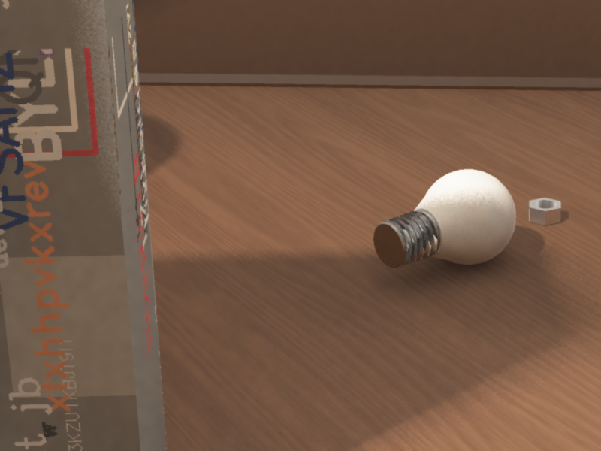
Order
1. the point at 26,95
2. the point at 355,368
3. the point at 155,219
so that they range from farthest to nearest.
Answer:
the point at 155,219 > the point at 355,368 > the point at 26,95

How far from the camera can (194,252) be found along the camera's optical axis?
476 millimetres

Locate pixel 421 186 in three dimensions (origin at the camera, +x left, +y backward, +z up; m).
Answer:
(-0.040, -0.519, 0.013)

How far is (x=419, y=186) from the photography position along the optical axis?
520mm

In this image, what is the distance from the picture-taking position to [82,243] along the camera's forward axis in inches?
11.98

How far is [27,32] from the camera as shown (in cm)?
28.8

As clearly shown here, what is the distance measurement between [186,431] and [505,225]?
12.1 cm

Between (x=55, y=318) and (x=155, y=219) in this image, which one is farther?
(x=155, y=219)

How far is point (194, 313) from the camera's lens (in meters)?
0.437

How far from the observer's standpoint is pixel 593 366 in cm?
40.1

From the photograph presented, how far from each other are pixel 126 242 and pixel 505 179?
23.8cm

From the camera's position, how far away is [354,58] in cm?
60.4

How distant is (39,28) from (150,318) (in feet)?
0.263

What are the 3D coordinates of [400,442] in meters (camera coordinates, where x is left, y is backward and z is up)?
(-0.023, -0.370, -0.051)

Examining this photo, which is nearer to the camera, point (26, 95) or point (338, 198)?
point (26, 95)

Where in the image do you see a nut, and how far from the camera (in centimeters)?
[545, 211], 48.3 centimeters

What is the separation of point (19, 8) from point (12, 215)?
41 millimetres

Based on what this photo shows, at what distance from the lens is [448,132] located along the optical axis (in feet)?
1.859
